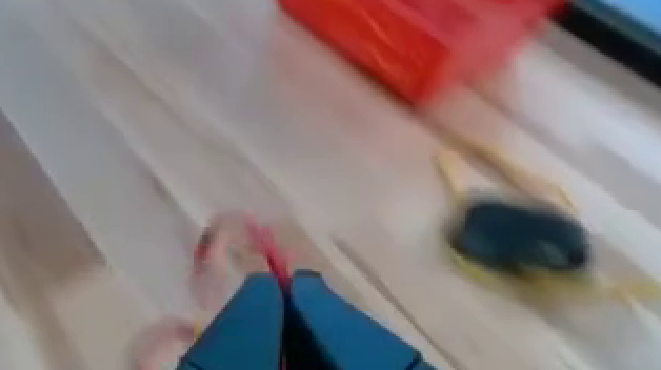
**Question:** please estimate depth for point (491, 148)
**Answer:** 367mm

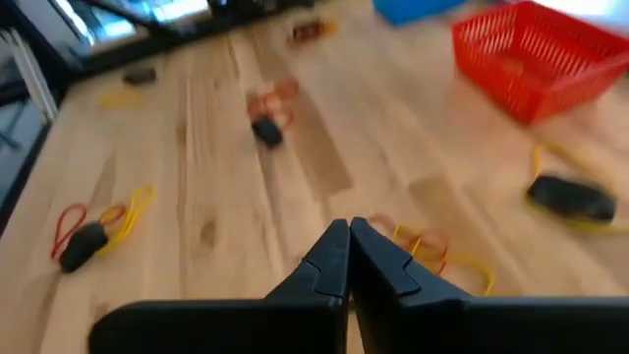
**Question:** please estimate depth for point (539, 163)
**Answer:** 293mm

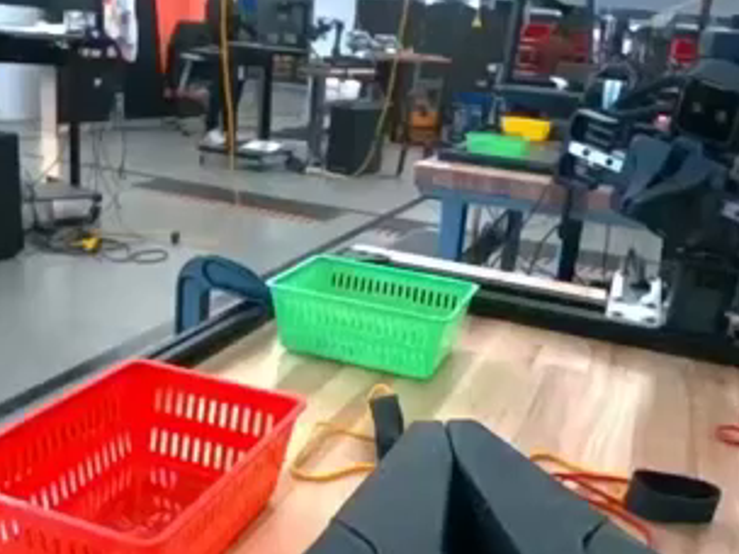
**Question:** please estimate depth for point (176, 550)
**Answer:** 318mm

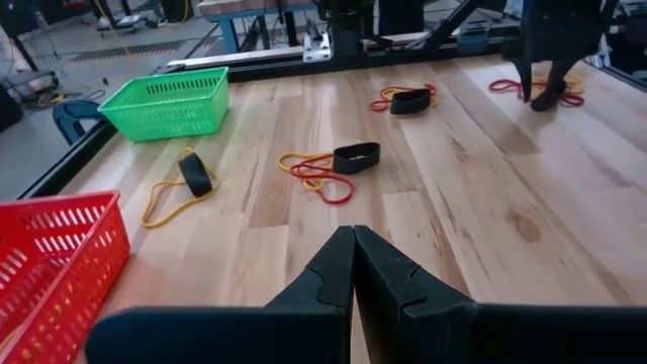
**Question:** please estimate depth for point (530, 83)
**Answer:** 387mm

